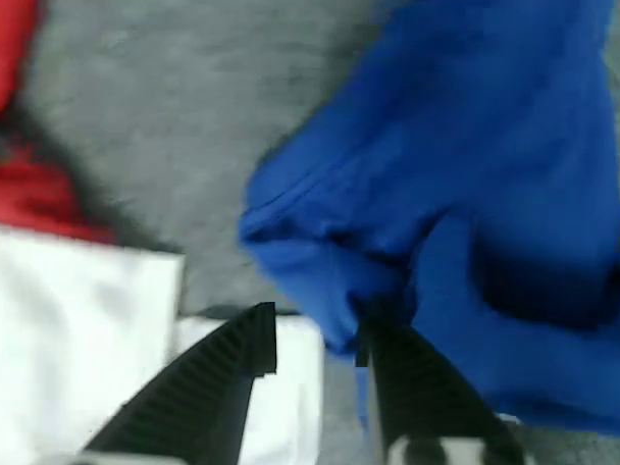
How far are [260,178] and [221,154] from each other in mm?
25

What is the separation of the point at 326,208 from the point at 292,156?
0.100ft

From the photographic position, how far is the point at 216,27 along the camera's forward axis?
0.752ft

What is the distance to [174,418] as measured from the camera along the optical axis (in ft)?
0.284

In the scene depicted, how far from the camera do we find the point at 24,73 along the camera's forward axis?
23.7 cm

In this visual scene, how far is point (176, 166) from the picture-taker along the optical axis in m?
0.237

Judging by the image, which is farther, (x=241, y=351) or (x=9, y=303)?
(x=9, y=303)

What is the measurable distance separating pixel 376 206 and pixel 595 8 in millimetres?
128

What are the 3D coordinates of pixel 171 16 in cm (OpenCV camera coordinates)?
(-6.9, -10.7, 23.0)

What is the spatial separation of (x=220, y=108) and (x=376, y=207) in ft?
0.305

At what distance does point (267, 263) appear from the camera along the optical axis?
0.746 ft

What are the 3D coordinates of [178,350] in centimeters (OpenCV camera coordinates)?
(-6.8, 6.1, 23.8)

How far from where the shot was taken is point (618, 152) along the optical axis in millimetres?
221

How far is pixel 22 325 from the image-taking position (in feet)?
0.676

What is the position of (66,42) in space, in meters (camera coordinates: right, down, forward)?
(-0.124, -0.097, 0.234)

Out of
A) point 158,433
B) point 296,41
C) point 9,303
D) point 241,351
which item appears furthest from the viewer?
point 296,41

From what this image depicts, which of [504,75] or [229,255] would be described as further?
[229,255]

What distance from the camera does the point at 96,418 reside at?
0.710 feet

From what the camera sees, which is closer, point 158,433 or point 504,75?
point 158,433

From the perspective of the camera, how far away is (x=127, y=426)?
0.275 ft

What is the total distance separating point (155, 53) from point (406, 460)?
0.733ft

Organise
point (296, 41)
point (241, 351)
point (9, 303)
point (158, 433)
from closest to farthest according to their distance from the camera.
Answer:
point (158, 433)
point (241, 351)
point (9, 303)
point (296, 41)

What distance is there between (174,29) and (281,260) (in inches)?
5.01
